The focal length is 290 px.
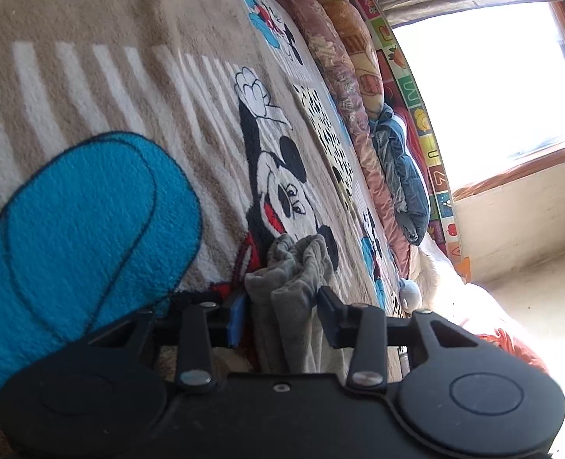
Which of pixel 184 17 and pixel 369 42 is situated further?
pixel 369 42

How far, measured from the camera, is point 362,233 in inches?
24.11

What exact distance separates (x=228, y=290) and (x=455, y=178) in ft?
5.786

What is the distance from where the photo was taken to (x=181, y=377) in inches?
2.34

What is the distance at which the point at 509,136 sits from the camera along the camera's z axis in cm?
129.4

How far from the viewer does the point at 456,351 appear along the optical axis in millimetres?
64

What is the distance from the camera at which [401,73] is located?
128.6cm

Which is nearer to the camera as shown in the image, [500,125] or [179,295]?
[179,295]

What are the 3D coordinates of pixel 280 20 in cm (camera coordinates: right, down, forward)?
(-0.6, -56.9, 64.7)

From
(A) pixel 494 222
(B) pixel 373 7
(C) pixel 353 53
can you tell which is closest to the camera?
(C) pixel 353 53

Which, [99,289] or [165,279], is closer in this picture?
[99,289]

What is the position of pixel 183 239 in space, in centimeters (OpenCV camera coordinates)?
(-4.7, 0.5, 13.2)

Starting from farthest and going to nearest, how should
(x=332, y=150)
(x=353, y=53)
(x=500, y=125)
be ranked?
1. (x=500, y=125)
2. (x=353, y=53)
3. (x=332, y=150)

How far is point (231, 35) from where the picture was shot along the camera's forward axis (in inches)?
10.98

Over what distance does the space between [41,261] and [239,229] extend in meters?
0.122

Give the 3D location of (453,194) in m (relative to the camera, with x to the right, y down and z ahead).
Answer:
(1.039, -0.212, 1.545)

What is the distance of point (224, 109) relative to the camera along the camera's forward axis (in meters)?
0.214

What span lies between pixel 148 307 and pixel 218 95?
0.174m

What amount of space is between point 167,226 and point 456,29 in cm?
177.5

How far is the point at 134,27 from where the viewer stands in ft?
0.423

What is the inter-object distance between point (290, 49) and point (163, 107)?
24.03 inches

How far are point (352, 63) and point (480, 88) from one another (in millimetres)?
886

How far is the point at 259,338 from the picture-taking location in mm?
140
